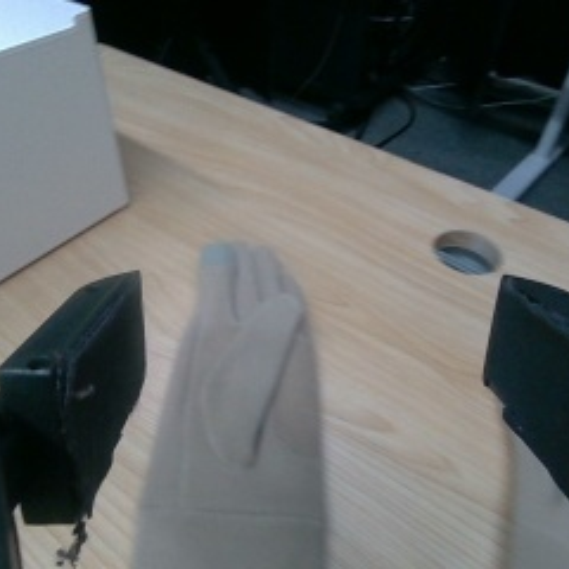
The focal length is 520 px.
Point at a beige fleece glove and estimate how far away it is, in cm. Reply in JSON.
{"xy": [233, 506], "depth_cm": 24.9}
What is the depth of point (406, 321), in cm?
33.5
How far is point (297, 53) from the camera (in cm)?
148.0
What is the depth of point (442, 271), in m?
0.368
